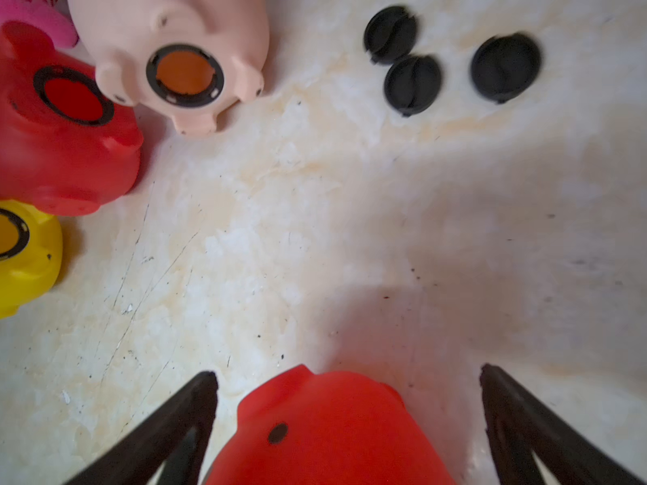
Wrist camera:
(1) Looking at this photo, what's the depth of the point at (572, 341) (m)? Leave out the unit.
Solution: 0.127
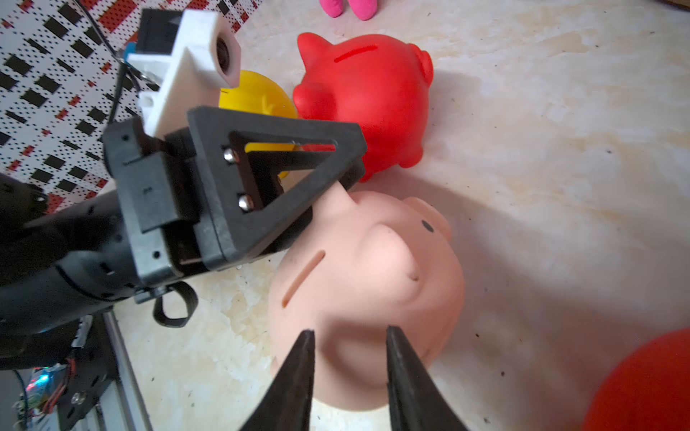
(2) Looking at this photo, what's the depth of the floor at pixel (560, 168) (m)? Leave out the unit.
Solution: 0.192
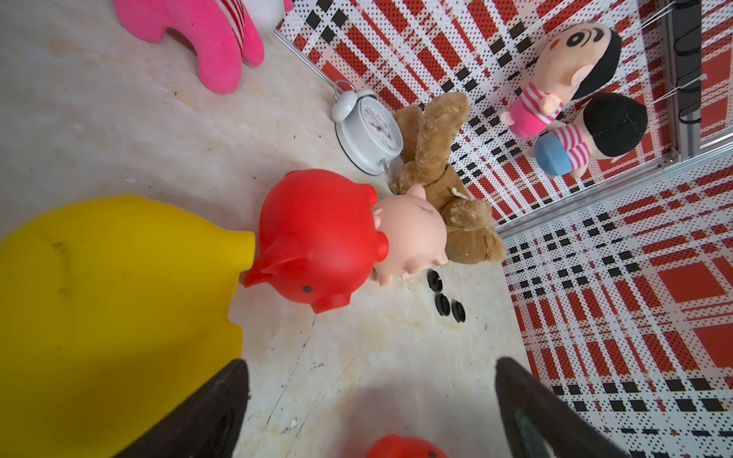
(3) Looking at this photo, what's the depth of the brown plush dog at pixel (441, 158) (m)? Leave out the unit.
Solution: 0.411
